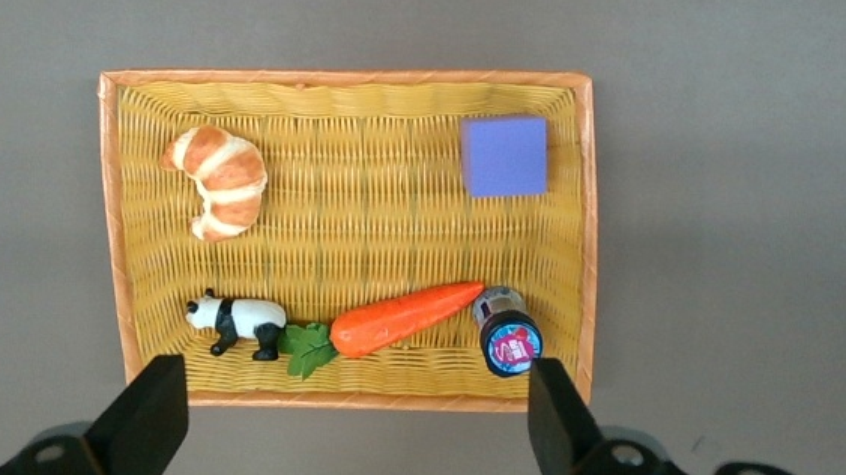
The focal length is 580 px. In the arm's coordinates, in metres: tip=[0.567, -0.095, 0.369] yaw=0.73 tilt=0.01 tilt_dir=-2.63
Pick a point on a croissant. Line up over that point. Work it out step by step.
Croissant: pixel (224, 164)
Where the gripper would land: (389, 205)
Gap right in the picture ≈ -0.133 m
Gap up in the picture ≈ 0.044 m
Picture right, in the arm's axes = (cos(yaw), sin(yaw)) = (cos(0.73), sin(0.73)) = (0.745, 0.667)
Picture up, in the arm's axes = (-sin(yaw), cos(yaw)) = (-0.667, 0.745)
Move = gap right × picture right + gap up × picture up = -0.133 × (0.745, 0.667) + 0.044 × (-0.667, 0.745) = (-0.128, -0.056) m
Target = tip + move = (0.567, -0.095) + (-0.128, -0.056) = (0.439, -0.151) m
Length of the move = √((-0.128)² + (-0.056)²) = 0.140 m
Lined up to begin with (within 0.02 m)? 0.140 ≥ 0.02, so no
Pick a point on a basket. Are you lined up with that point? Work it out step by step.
Basket: pixel (370, 218)
Where the gripper would land: (389, 205)
Gap right in the picture ≈ -0.018 m
Gap up in the picture ≈ -0.012 m
Picture right, in the arm's axes = (cos(yaw), sin(yaw)) = (cos(0.73), sin(0.73)) = (0.745, 0.667)
Picture up, in the arm's axes = (-sin(yaw), cos(yaw)) = (-0.667, 0.745)
Move = gap right × picture right + gap up × picture up = -0.018 × (0.745, 0.667) + (-0.012) × (-0.667, 0.745) = (-0.005, -0.021) m
Target = tip + move = (0.567, -0.095) + (-0.005, -0.021) = (0.562, -0.116) m
Length of the move = √((-0.005)² + (-0.021)²) = 0.022 m
Lined up (within 0.02 m)? 0.022 ≥ 0.02, so no
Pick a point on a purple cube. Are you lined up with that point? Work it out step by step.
Purple cube: pixel (504, 149)
Where the gripper would land: (389, 205)
Gap right in the picture ≈ 0.093 m
Gap up in the picture ≈ 0.052 m
Picture right, in the arm's axes = (cos(yaw), sin(yaw)) = (cos(0.73), sin(0.73)) = (0.745, 0.667)
Picture up, in the arm's axes = (-sin(yaw), cos(yaw)) = (-0.667, 0.745)
Move = gap right × picture right + gap up × picture up = 0.093 × (0.745, 0.667) + 0.052 × (-0.667, 0.745) = (0.035, 0.101) m
Target = tip + move = (0.567, -0.095) + (0.035, 0.101) = (0.602, 0.006) m
Length of the move = √(0.035² + 0.101²) = 0.107 m
Lined up (within 0.02 m)? 0.107 ≥ 0.02, so no
